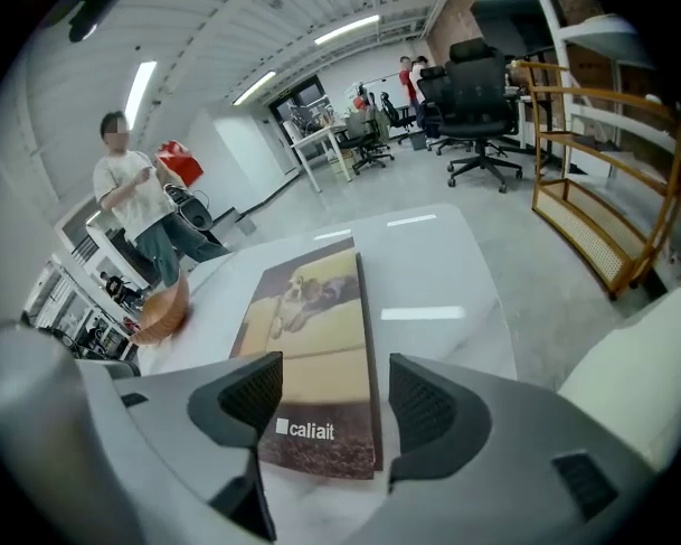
- Guess how far the book @ x=312, y=344 is from the lens. Use centimetres. Return JSON.
- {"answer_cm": 12.0}
- Guess how far point x=249, y=212 is from the lens. Use centimetres. Return JSON.
- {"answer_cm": 371.3}
- Guess how far point x=252, y=351 is from the lens. Use centimetres. Return JSON.
- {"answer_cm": 12.9}
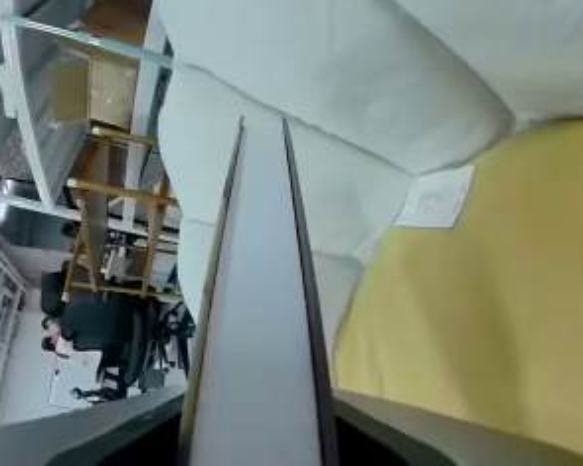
- Guess how far point x=159, y=52 is from the lens. Use centimetres. Return JSON.
- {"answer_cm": 57.4}
- Guess how far point x=336, y=117 is from the lens. Use centimetres. Return JSON.
- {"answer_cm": 26.3}
- Guess how far point x=149, y=119 is from the lens. Use centimetres. Return JSON.
- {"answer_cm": 81.2}
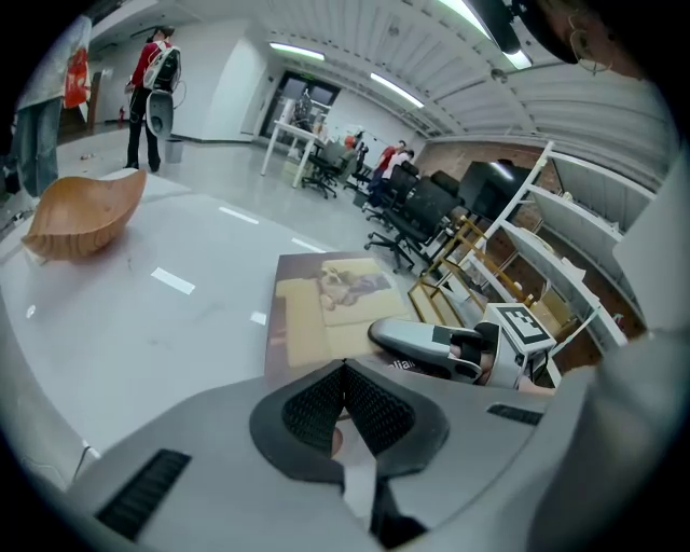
- Guess how far the book @ x=322, y=307 is from the lens. Use centimetres. Return JSON.
- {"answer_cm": 18.8}
- Guess how far point x=205, y=320 is from the lens. Use centimetres. Return JSON.
- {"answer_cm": 16.4}
- Guess how far point x=408, y=168 is from the lens. Use centimetres. Return JSON.
- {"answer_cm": 230.5}
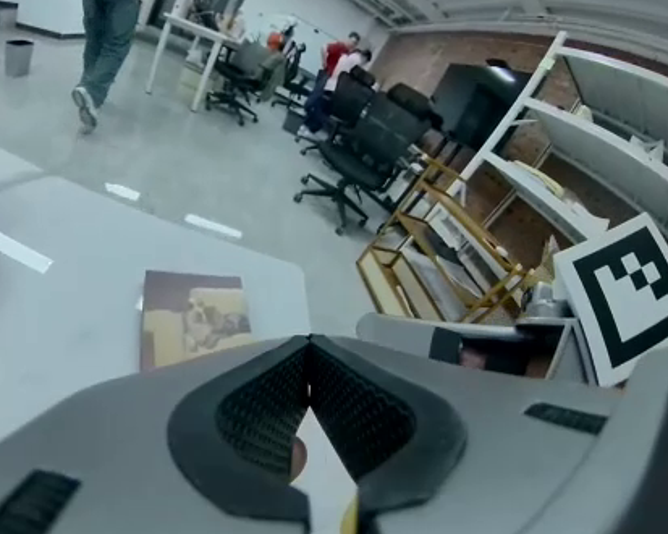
- Guess how far point x=298, y=214 is from the lens. Use centimetres. Return JSON.
- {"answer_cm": 153.7}
- Guess how far point x=518, y=141 is from the lens. Use centimetres. Return JSON.
- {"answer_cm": 157.8}
- Guess how far the book @ x=193, y=316 is from the lens. Use centimetres. Return JSON.
- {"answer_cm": 32.4}
